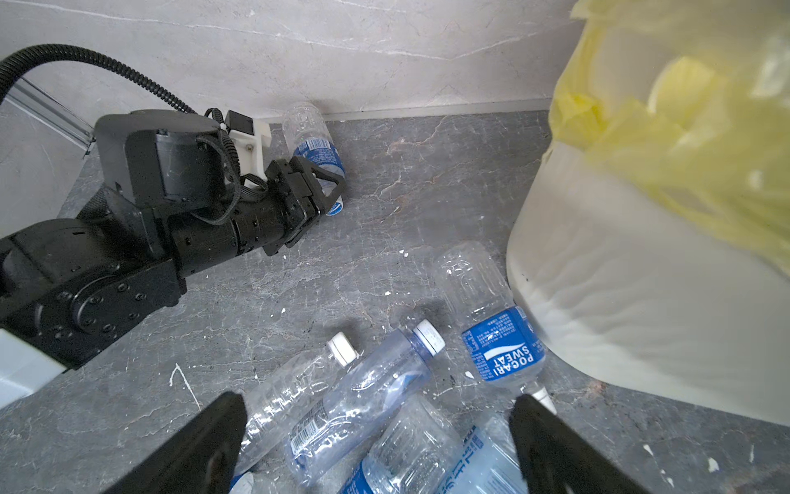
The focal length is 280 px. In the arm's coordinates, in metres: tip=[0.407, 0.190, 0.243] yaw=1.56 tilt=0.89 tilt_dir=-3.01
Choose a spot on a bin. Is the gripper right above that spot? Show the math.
Bin: pixel (619, 299)
Where the gripper would land: (409, 385)
Error right in the picture ≈ 0.122 m
Error up in the picture ≈ 0.042 m
Picture right, in the arm's axes = (cos(yaw), sin(yaw)) = (cos(1.56), sin(1.56)) = (0.011, 1.000)
Picture up, in the arm's axes = (-sin(yaw), cos(yaw)) = (-1.000, 0.011)
Move = error right · picture right + error up · picture up = 0.122 · (0.011, 1.000) + 0.042 · (-1.000, 0.011) = (-0.041, 0.122) m
Goal = tip + move = (0.407, 0.190) + (-0.041, 0.122) = (0.366, 0.312) m
Length of the move = √((-0.041)² + 0.122²) = 0.129 m
Lined up (within 0.02 m)? 0.129 ≥ 0.02, so no
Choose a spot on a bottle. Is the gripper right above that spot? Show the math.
Bottle: pixel (312, 141)
Where the gripper would land: (409, 385)
Error right in the picture ≈ -0.112 m
Error up in the picture ≈ 0.275 m
Picture right, in the arm's axes = (cos(yaw), sin(yaw)) = (cos(1.56), sin(1.56)) = (0.011, 1.000)
Picture up, in the arm's axes = (-sin(yaw), cos(yaw)) = (-1.000, 0.011)
Move = error right · picture right + error up · picture up = -0.112 · (0.011, 1.000) + 0.275 · (-1.000, 0.011) = (-0.276, -0.109) m
Goal = tip + move = (0.407, 0.190) + (-0.276, -0.109) = (0.131, 0.081) m
Length of the move = √((-0.276)² + (-0.109)²) = 0.297 m
Lined up (within 0.02 m)? 0.297 ≥ 0.02, so no
